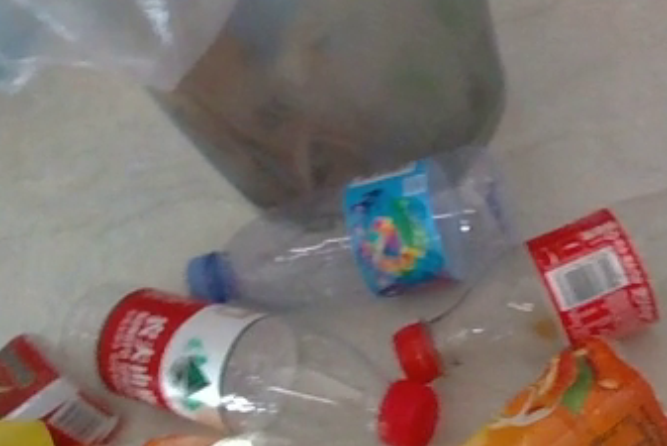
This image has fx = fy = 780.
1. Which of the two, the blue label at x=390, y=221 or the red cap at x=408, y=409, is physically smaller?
red cap
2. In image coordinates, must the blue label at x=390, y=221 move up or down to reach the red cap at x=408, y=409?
down
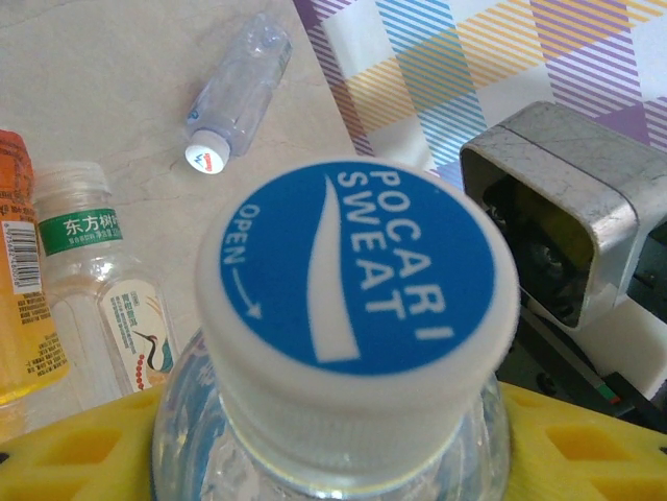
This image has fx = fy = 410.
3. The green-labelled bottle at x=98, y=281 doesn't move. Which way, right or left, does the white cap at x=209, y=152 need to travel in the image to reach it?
left
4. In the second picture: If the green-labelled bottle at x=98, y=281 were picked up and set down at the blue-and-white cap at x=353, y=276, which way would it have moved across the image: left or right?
right
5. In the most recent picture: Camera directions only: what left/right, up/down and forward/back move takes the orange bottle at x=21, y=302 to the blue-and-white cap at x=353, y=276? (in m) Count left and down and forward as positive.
(-0.141, -0.019, -0.128)
